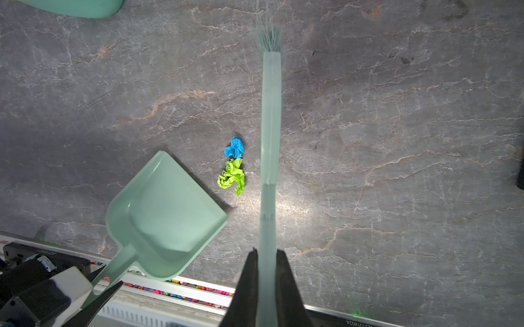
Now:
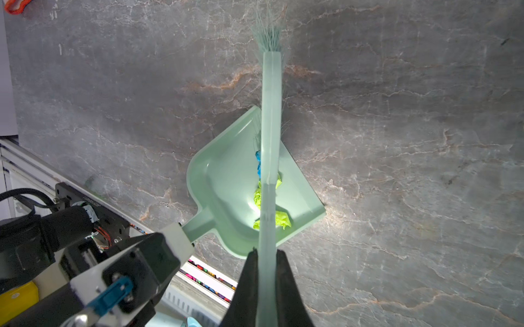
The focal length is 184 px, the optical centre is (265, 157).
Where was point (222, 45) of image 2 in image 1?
[139, 85]
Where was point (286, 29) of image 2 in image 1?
[183, 66]
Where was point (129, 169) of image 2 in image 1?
[79, 208]
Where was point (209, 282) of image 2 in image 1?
[175, 290]
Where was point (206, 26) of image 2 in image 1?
[123, 73]
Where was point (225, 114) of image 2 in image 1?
[153, 138]
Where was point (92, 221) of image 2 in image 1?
[49, 270]
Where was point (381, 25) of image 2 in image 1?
[243, 53]
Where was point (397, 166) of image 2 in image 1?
[282, 146]
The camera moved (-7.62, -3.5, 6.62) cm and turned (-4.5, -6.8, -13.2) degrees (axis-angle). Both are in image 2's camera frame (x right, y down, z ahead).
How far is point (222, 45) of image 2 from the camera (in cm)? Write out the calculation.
Same point in image 1: (139, 85)
Lens distortion: small, but non-square pixels can throw off triangulation
Estimated depth ≈ 22.3 cm
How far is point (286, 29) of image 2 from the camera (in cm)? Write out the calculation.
Same point in image 1: (183, 66)
Lens distortion: small, but non-square pixels can throw off triangulation
Estimated depth ≈ 19.7 cm
